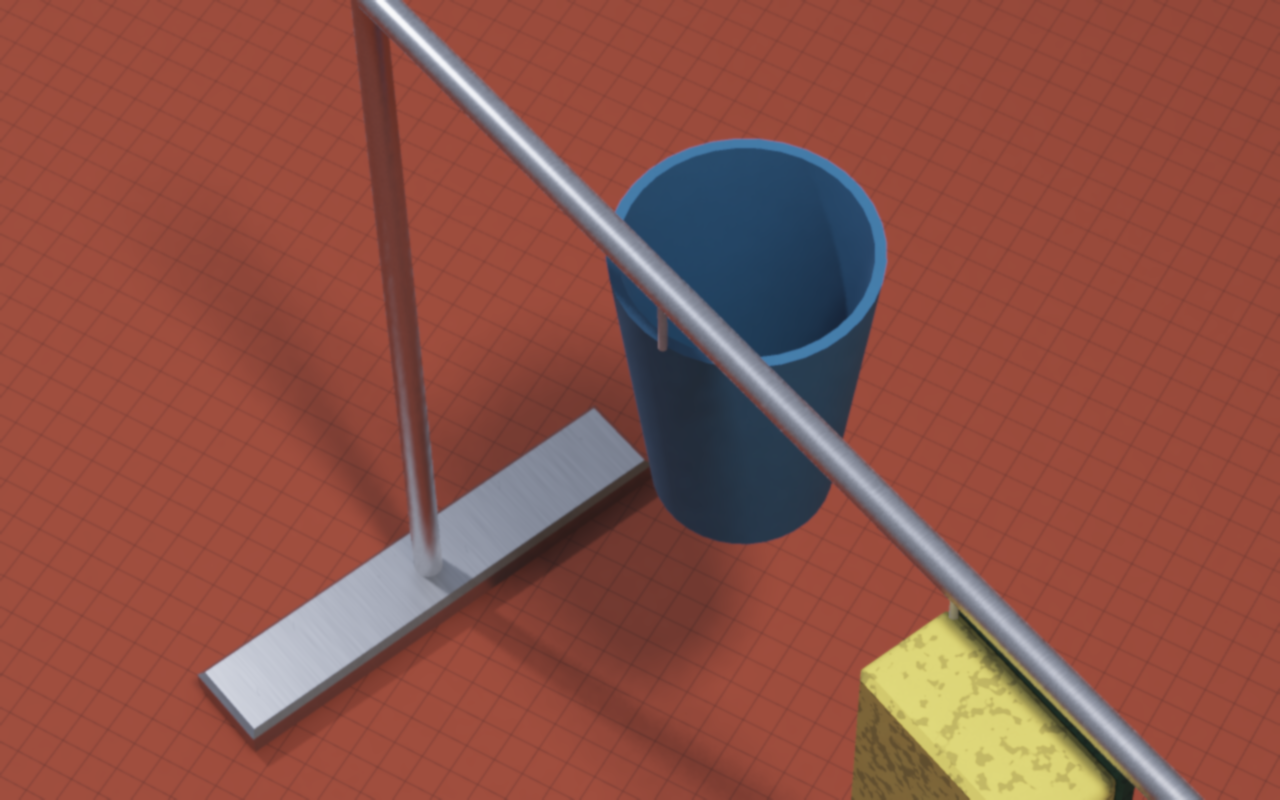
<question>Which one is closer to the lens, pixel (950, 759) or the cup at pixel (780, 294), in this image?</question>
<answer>Between pixel (950, 759) and the cup at pixel (780, 294), the one closer to the camera is pixel (950, 759).</answer>
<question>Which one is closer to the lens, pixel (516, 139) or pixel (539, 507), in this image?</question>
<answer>Between pixel (516, 139) and pixel (539, 507), the one closer to the camera is pixel (516, 139).</answer>
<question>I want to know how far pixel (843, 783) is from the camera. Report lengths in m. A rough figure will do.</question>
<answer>By my estimate, pixel (843, 783) is 1.3 m from the camera.</answer>
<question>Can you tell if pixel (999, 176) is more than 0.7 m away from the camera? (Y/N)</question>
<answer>Y.</answer>
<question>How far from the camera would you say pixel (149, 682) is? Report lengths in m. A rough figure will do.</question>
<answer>The distance from the camera to pixel (149, 682) is 1.3 m.</answer>
